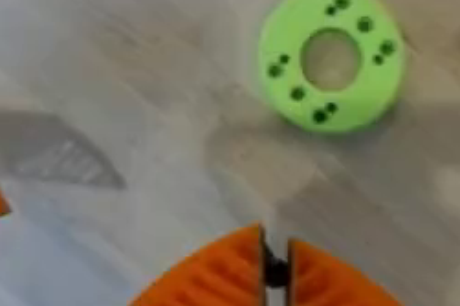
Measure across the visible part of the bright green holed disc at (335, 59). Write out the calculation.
Real span ~ 8.8 cm
Endpoints: (257, 59), (404, 59)
Apparent span = 404 - 257 = 147 px
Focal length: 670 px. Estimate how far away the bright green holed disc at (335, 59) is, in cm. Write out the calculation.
Distance from the camera = focal length * real span / apparent span = 670 * 8.8 / 147 = 40.1 cm
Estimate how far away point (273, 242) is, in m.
0.44
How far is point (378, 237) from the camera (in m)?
0.44
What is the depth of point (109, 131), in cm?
43.4
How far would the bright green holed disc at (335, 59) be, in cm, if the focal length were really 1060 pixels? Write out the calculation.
Distance from the camera = focal length * real span / apparent span = 1060 * 8.8 / 147 = 63.5 cm
